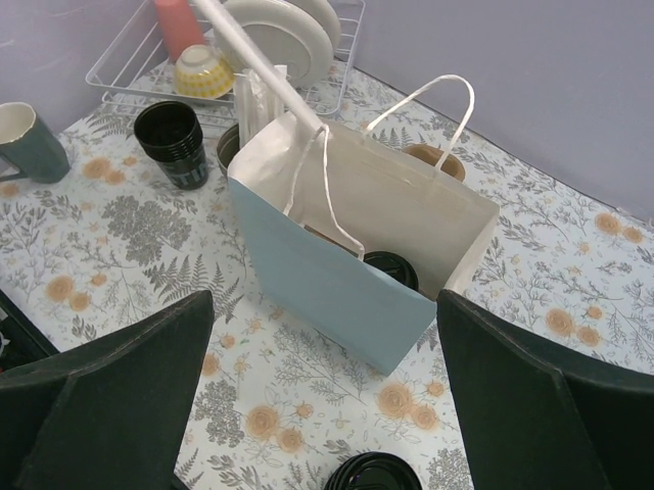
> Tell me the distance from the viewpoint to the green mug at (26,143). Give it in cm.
58.0
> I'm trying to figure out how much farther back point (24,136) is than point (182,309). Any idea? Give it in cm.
44.9
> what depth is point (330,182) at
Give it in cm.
45.6
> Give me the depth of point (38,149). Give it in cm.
60.4
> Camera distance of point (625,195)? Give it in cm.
64.3
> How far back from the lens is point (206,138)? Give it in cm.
71.5
